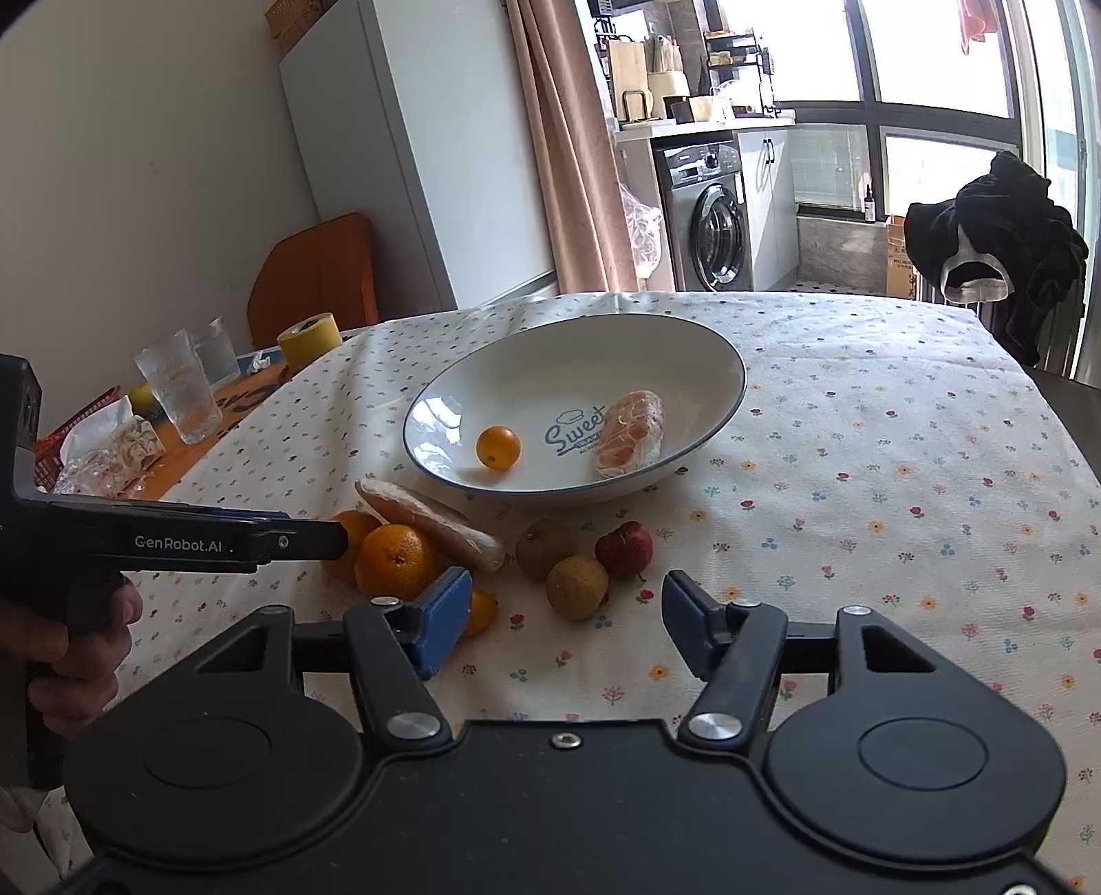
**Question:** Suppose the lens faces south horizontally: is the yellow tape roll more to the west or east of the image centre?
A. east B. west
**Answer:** A.

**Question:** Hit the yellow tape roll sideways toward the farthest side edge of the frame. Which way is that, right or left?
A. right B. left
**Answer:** A.

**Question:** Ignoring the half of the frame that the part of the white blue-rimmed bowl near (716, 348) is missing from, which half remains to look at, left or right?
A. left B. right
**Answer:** B.

